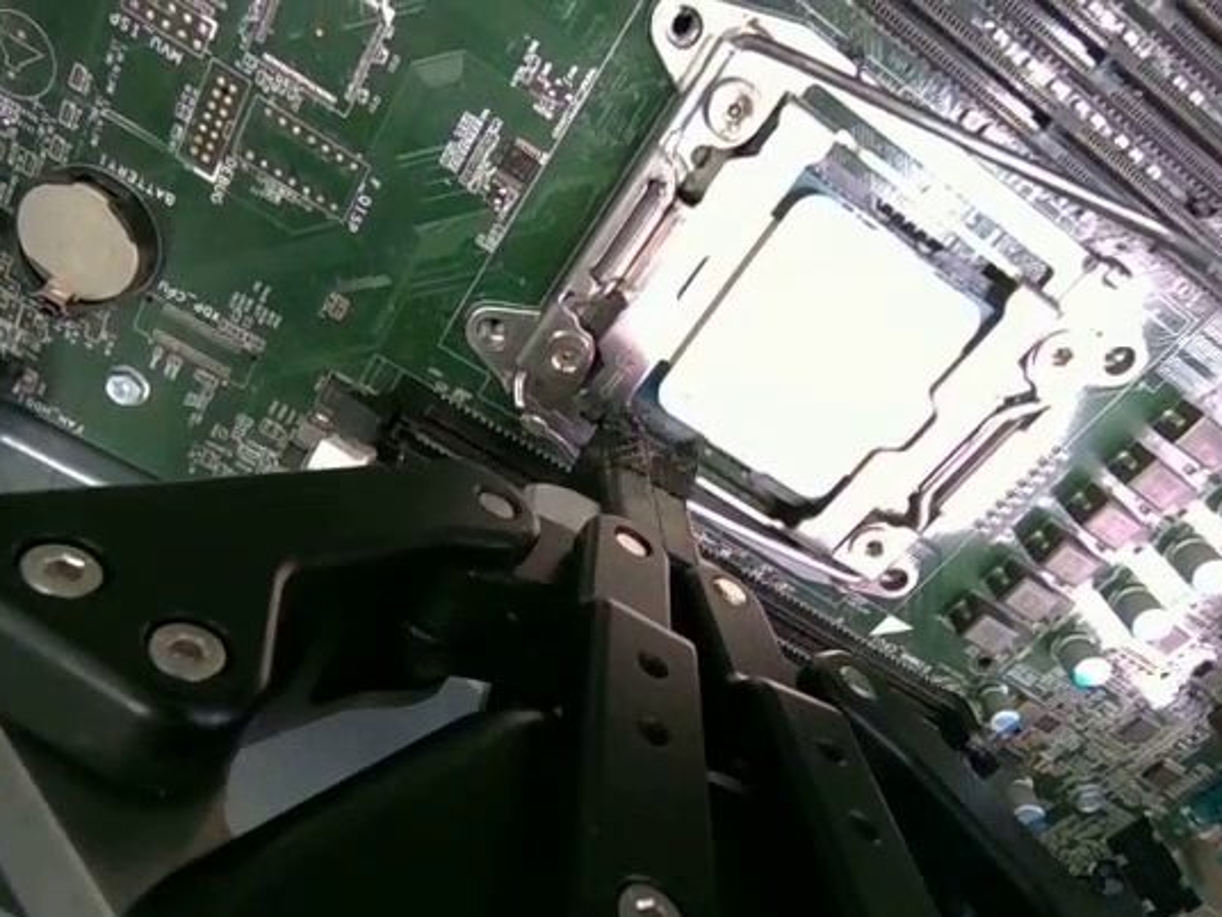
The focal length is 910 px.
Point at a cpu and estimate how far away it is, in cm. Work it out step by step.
Location: (835, 343)
Edge pixels: (745, 462), (906, 249)
Size in the image = √((906 − 745)² + (462 − 249)²) = 267 px
True size ≈ 4.3 cm
Distance from the camera = focal length × true size ÷ size in the image = 910 × 4.3 ÷ 267 = 14.7 cm
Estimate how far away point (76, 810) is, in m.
0.068
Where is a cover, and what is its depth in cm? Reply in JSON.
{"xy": [618, 297], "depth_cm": 14.8}
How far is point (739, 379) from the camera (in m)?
0.153
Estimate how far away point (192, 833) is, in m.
0.070
